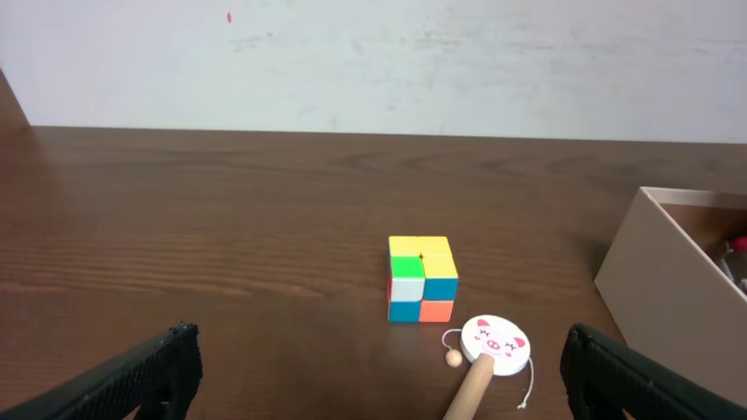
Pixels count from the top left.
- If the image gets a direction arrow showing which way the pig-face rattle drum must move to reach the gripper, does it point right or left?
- Left
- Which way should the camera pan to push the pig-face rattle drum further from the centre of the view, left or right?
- Left
